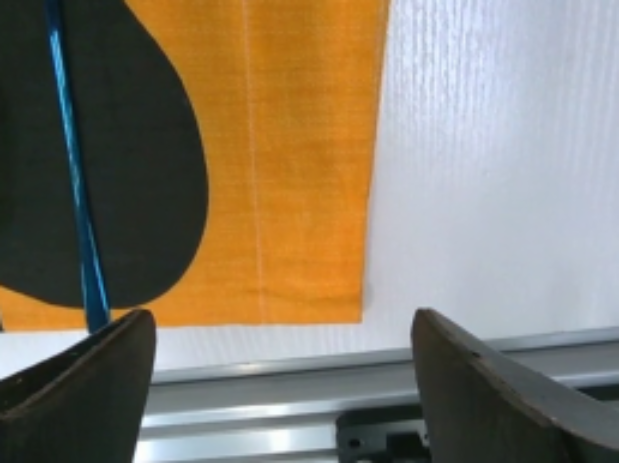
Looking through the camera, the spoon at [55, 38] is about 19 centimetres away.
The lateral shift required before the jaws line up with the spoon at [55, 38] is 8 centimetres to the left.
